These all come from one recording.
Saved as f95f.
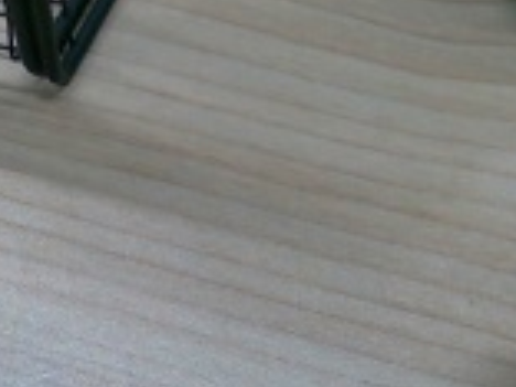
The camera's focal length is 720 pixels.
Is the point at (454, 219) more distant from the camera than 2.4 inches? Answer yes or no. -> Yes
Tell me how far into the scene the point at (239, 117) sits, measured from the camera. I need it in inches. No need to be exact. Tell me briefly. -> It's roughly 5 inches from the lens.
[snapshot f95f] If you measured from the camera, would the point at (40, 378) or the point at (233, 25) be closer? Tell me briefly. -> Closer: the point at (40, 378)
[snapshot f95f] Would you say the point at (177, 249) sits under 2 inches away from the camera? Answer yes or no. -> No
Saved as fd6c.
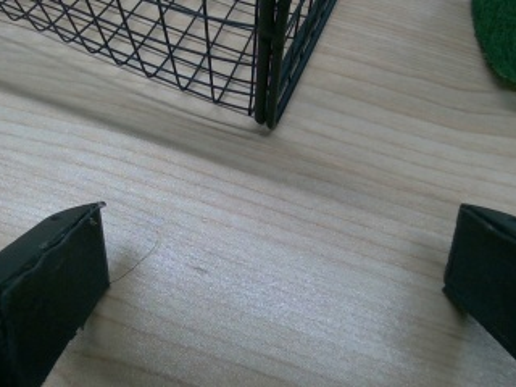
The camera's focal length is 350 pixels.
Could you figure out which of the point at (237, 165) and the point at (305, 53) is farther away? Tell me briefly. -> Farther: the point at (305, 53)
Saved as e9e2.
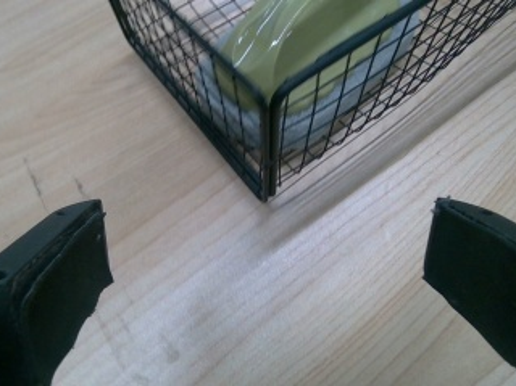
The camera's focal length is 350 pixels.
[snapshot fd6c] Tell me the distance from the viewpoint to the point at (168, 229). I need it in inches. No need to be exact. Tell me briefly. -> Estimated at 4 inches.
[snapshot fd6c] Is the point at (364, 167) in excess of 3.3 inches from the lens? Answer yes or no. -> Yes
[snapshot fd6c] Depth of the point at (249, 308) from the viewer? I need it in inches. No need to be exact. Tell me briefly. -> Roughly 4 inches from the viewpoint.
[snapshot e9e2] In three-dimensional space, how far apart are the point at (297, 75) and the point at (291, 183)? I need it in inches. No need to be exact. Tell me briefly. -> Straight line: 3 inches.
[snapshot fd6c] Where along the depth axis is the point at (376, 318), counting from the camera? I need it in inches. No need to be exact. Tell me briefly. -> 4 inches or so.
